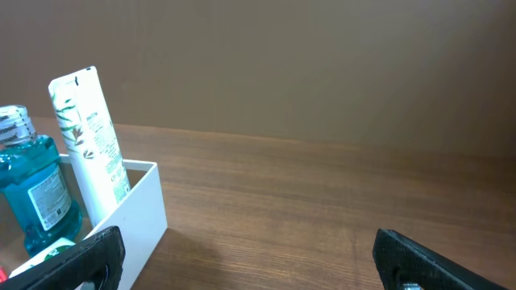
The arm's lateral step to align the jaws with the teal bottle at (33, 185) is 22.9cm left.
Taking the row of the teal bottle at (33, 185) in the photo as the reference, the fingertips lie below it.
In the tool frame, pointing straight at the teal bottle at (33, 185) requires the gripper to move down.
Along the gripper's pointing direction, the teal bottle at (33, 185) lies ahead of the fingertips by 15.1cm.
